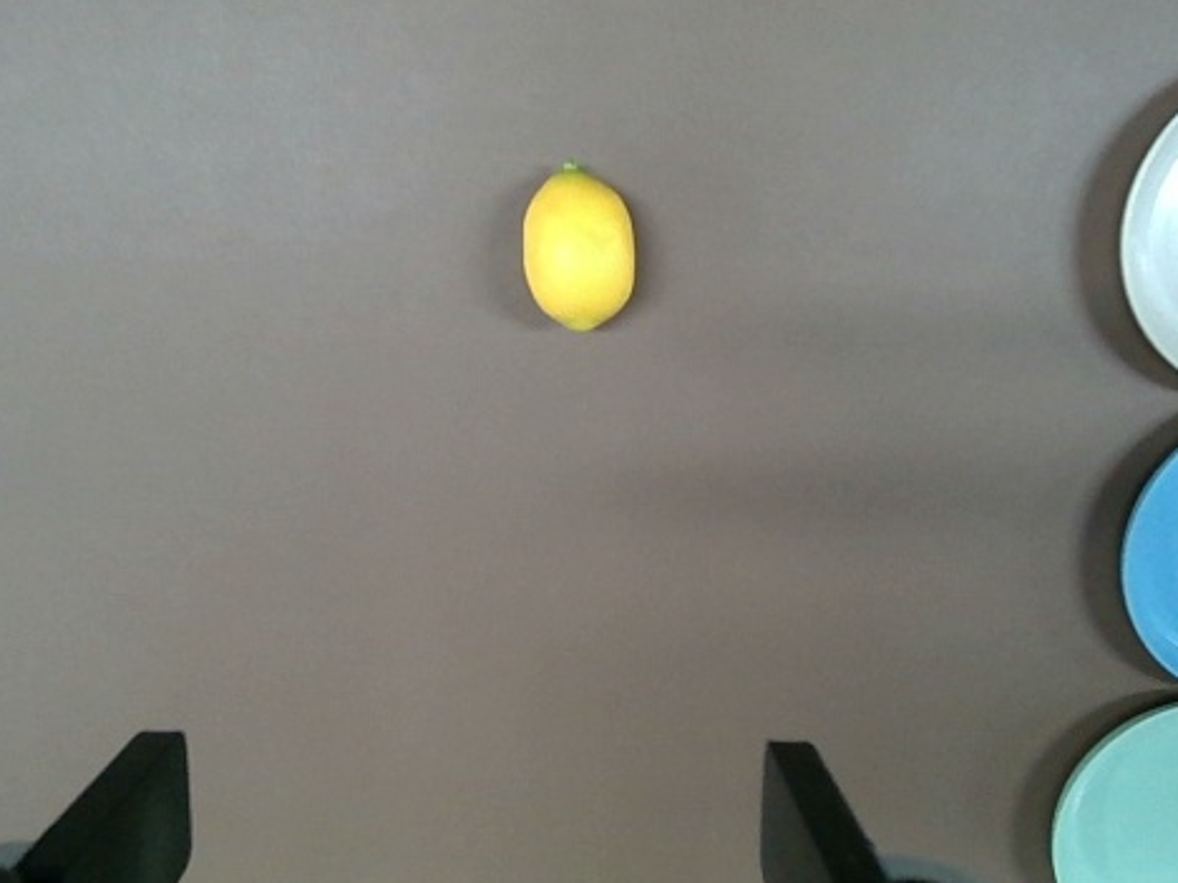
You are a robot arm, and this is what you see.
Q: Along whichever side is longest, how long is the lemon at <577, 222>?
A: It measures roughly 9.3cm.
